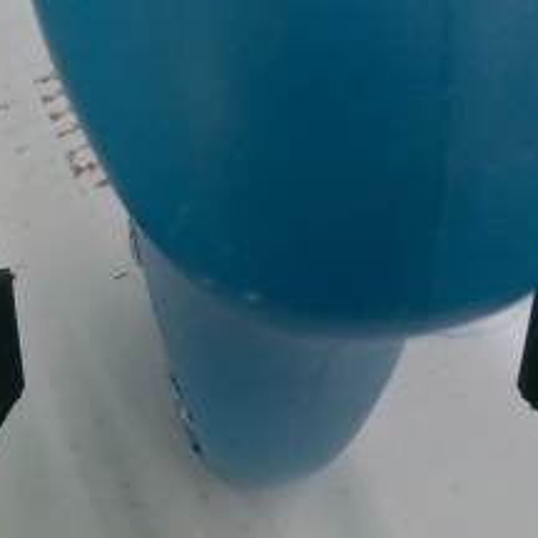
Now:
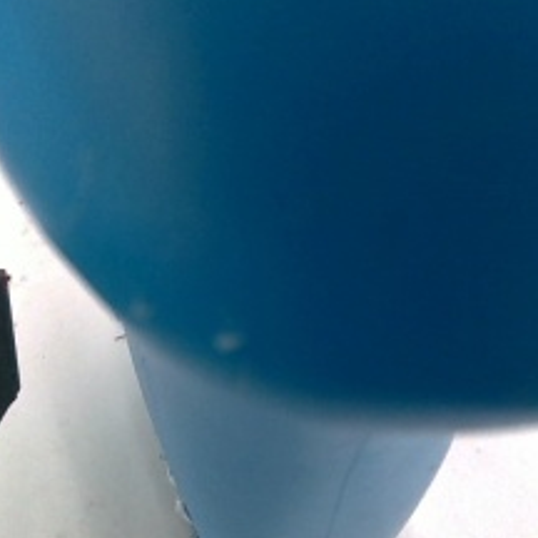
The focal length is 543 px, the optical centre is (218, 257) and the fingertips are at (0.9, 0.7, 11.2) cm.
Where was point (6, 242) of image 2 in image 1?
[8, 190]
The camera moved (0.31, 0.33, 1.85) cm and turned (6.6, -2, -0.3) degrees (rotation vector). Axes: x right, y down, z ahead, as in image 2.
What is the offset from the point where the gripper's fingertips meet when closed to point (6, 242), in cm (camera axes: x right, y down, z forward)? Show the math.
Match in image 1: (8, 190)
Lens distortion: small
With the camera's turn undone = (8, 190) rotated by (-6.6, 2, 0.3) degrees = (31, 252)
Shift in x = 31 − 6 = 25 px
Pixels from centre = 31 − 218 = -187 px
Depth = (focal length × move right − pixels from centre × move ahead) ÷ shift = (543 × 0.31 − (-187) × 1.85) ÷ 25 = (168.33 − (-345.95)) ÷ 25 = 514.28 ÷ 25 = 20.6 cm
Right of the camera = (x − centre x) × depth ÷ focal length = (6 − 218) × 20.6 ÷ 543 = -8.0 cm
Down from the camera = (y − centre y) × depth ÷ focal length = (242 − 257) × 20.6 ÷ 543 = -0.6 cm
From the fingertips = (right, down, depth) − fingertips = (-8.0, -0.6, 20.6) − (0.9, 0.7, 11.2) = (-8.9, -1.3, 9.4) cm
Is that point where the fingertips would close? no
